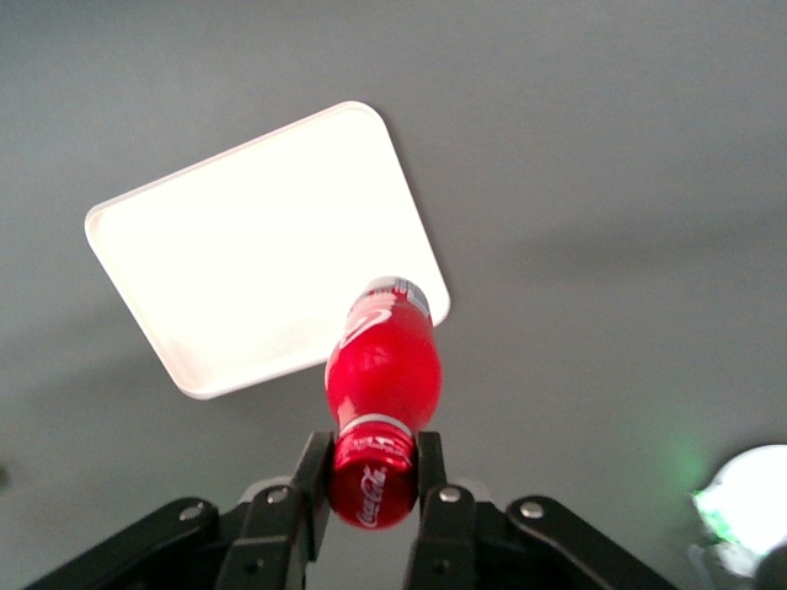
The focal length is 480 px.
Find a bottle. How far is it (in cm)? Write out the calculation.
Position in the image: (383, 365)
Opposite edges: (328, 403), (437, 403)
Apparent size = 437 - 328 = 109 px
True size: about 4.6 cm
Depth = focal length * true size / apparent size = 480 * 4.6 / 109 = 20.3 cm
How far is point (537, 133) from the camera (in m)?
0.49
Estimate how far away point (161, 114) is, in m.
0.49
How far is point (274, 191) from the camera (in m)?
0.52
